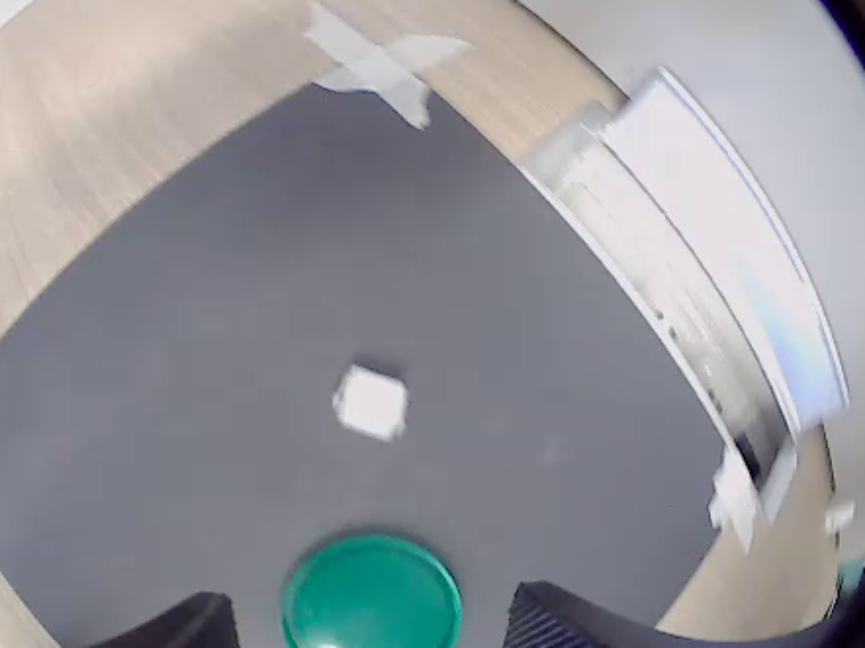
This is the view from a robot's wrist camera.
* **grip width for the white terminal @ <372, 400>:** 31 millimetres.
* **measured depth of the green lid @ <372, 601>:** 228 millimetres.
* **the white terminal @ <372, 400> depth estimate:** 246 millimetres.
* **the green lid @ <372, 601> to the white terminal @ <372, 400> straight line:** 98 millimetres.
